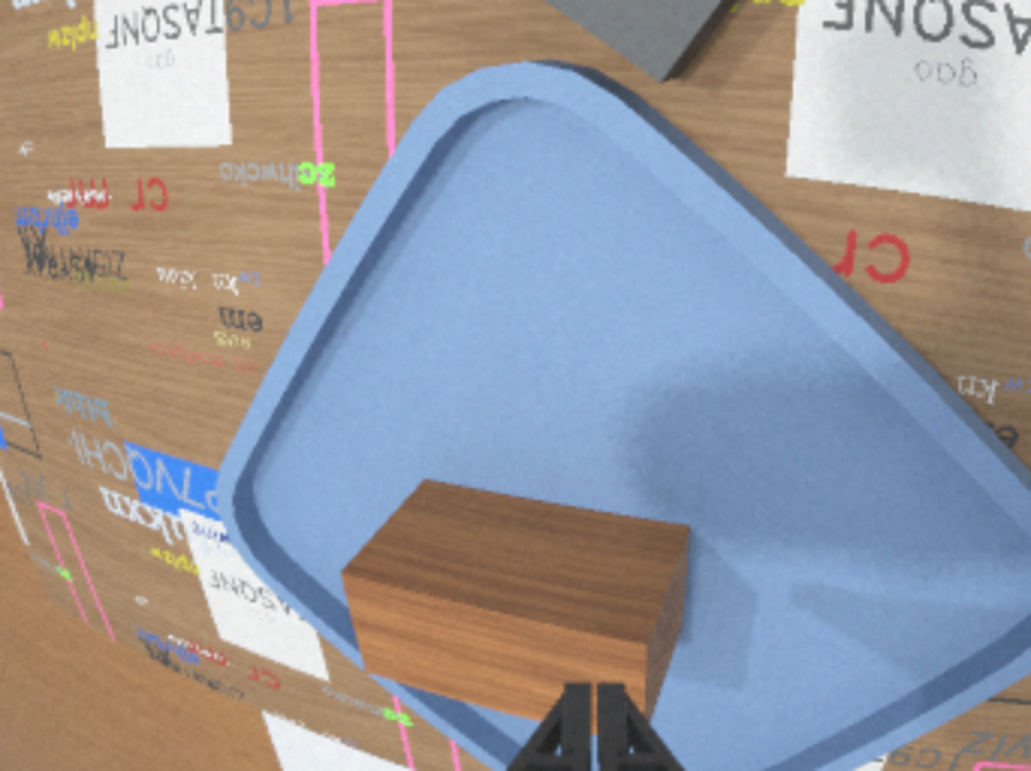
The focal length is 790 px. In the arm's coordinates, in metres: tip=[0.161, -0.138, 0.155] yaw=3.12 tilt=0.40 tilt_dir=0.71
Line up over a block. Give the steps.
Block: pixel (517, 597)
Where the gripper would land: (684, 474)
Gap right in the picture: about -0.032 m
Gap up in the picture: about -0.017 m
Picture right, in the arm's axes = (cos(yaw), sin(yaw)) = (cos(3.12), sin(3.12)) = (-1.000, 0.022)
Picture up, in the arm's axes = (-sin(yaw), cos(yaw)) = (-0.022, -1.000)
Move = gap right * picture right + gap up * picture up = -0.032 * (-1.000, 0.022) + (-0.017) * (-0.022, -1.000) = (0.032, 0.016) m
New position = tip + move = (0.161, -0.138) + (0.032, 0.016) = (0.193, -0.122) m
Length of the move = sqrt(0.032^2 + 0.016^2) = 0.036 m
Lined up already (within 0.02 m)? 0.036 >= 0.02, so no
